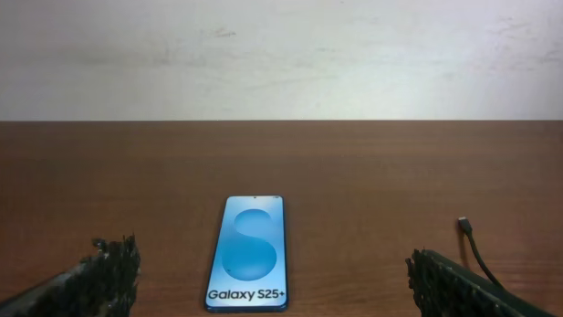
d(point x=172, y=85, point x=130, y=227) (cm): 33.3
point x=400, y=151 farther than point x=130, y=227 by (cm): 17.7
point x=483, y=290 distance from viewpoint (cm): 6.9
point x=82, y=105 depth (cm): 59.6
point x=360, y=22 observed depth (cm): 54.9
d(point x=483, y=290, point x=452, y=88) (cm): 66.0
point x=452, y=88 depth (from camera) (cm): 62.1
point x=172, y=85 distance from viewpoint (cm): 58.7
